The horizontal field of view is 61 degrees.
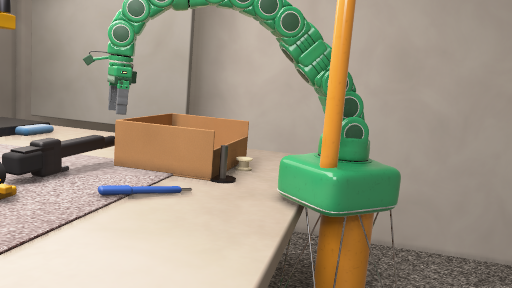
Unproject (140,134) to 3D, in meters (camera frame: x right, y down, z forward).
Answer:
(-0.437, -0.036, 1.646)

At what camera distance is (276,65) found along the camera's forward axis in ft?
10.43

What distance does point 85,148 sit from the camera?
1571 mm

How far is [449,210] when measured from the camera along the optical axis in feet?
9.92

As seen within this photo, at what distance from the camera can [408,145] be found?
3.04m

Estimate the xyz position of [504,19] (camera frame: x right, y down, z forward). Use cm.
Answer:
(160.6, -80.4, 280.7)

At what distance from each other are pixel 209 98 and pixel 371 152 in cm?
126.9

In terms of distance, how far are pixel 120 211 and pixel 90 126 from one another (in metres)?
2.64

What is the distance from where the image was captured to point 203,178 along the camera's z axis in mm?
1609

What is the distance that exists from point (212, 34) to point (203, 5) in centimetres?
205.7

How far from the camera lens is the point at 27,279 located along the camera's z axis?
763 mm

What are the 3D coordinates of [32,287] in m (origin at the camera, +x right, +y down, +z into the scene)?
(-0.379, 0.244, 0.737)

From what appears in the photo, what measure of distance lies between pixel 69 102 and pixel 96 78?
10.92 inches

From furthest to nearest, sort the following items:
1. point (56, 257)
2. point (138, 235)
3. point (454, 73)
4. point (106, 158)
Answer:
point (454, 73)
point (106, 158)
point (138, 235)
point (56, 257)

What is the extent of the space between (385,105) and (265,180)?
5.430ft

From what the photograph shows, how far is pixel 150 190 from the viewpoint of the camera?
1341 mm

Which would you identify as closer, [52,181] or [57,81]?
[52,181]

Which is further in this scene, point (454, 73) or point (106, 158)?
point (454, 73)

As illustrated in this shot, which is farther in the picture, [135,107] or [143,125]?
[135,107]

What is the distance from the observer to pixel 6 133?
2.18 meters

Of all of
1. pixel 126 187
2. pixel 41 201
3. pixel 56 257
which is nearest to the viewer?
pixel 56 257

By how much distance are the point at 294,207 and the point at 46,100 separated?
2.44m

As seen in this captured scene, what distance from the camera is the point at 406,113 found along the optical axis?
118.62 inches
